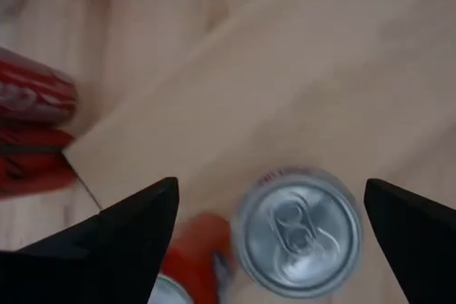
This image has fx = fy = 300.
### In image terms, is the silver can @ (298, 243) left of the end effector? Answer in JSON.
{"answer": false}

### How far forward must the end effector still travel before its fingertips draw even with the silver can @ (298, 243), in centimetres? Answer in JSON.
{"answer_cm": 0.9}

